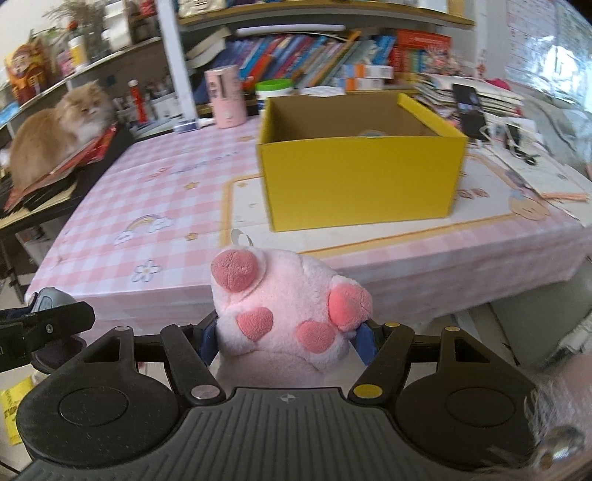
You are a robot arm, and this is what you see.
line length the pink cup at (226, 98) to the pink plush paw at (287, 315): 659 mm
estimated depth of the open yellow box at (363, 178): 290 mm
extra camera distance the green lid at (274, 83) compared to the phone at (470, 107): 126 mm
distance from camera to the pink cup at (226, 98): 612 mm
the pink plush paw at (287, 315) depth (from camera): 105 mm
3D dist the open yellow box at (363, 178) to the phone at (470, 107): 479 mm
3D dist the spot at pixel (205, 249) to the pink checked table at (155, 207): 163 mm
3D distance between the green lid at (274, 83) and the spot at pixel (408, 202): 501 mm
